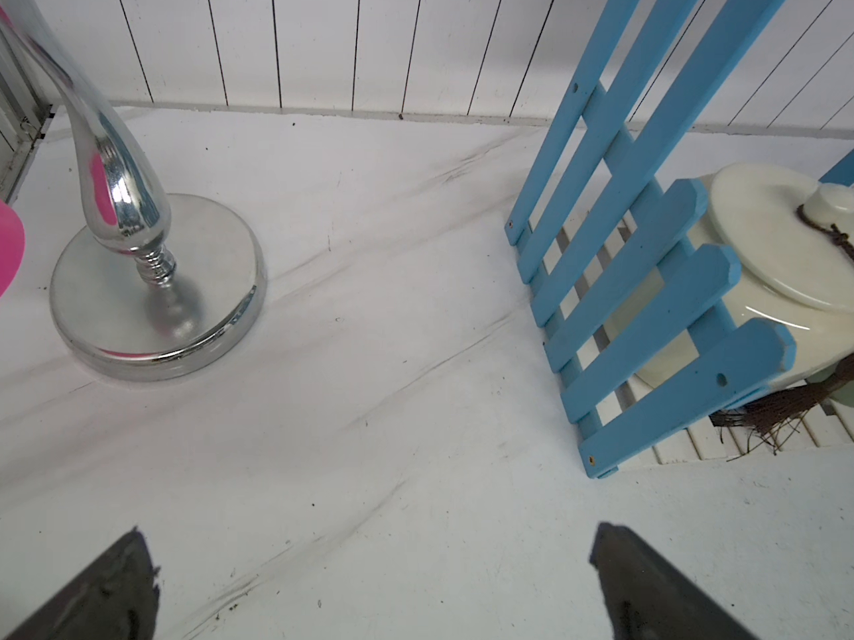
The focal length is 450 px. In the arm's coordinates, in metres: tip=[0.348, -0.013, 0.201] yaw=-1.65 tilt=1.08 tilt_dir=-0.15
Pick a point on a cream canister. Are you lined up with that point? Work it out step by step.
Cream canister: pixel (801, 281)
Spot straight below the gripper: (323, 593)
Error right in the picture ≈ 0.221 m
Error up in the picture ≈ 0.115 m
Picture right, in the arm's axes = (cos(yaw), sin(yaw)) = (cos(-1.65), sin(-1.65)) = (-0.079, -0.997)
Picture up, in the arm's axes = (-sin(yaw), cos(yaw)) = (0.997, -0.079)
Move = error right · picture right + error up · picture up = 0.221 · (-0.079, -0.997) + 0.115 · (0.997, -0.079) = (0.097, -0.229) m
Goal = tip + move = (0.348, -0.013) + (0.097, -0.229) = (0.445, -0.242) m
Length of the move = √(0.097² + (-0.229)²) = 0.249 m
Lined up (within 0.02 m)? 0.249 ≥ 0.02, so no
